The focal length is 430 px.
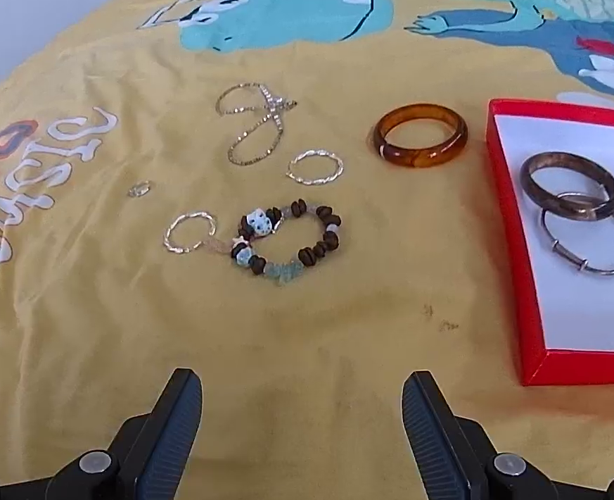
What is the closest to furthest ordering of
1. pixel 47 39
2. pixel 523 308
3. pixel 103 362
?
pixel 523 308
pixel 103 362
pixel 47 39

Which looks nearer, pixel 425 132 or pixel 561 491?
pixel 561 491

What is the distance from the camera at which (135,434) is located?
8.1cm

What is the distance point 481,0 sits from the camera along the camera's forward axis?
521mm

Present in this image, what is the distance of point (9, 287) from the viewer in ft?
0.928

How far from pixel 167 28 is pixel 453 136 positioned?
0.545 m

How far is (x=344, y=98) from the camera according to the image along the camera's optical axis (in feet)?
1.243

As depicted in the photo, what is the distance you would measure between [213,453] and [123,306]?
118 mm

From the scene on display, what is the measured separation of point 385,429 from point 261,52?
1.442ft

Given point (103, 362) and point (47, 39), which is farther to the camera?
point (47, 39)

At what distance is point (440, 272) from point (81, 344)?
0.726ft

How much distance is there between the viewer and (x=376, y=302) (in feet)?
0.769

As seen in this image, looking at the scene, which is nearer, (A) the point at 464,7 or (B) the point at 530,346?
(B) the point at 530,346

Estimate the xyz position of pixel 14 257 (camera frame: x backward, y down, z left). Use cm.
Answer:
(-30.5, 0.4, 24.6)

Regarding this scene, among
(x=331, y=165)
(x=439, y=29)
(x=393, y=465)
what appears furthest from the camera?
(x=439, y=29)

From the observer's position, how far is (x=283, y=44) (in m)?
0.481

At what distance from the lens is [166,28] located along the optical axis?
0.626m

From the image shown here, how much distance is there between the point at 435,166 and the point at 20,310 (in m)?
0.322

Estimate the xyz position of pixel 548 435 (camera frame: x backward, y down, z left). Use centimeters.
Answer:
(-16.4, 8.4, -11.2)

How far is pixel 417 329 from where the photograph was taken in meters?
0.218

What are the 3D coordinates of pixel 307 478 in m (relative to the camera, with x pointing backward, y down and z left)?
(-0.175, 0.101, -0.001)

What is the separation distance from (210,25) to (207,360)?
555 mm

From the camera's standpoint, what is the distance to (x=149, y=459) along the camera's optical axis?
0.073 meters
